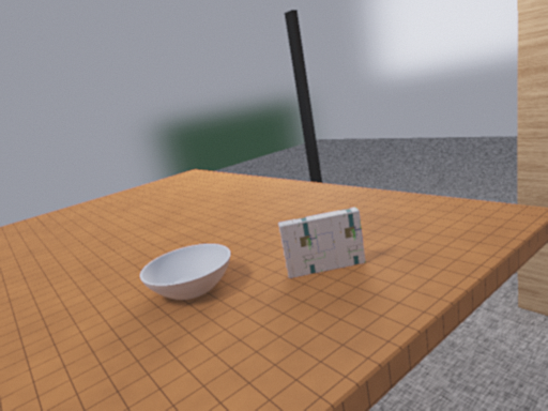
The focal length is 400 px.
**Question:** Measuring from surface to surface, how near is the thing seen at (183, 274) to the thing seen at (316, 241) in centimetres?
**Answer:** 6.3 centimeters

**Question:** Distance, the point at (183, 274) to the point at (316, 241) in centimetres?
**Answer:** 18.0 centimeters

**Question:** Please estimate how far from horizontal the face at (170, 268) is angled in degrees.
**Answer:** 52 deg

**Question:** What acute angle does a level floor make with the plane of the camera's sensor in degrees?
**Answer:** 74 deg

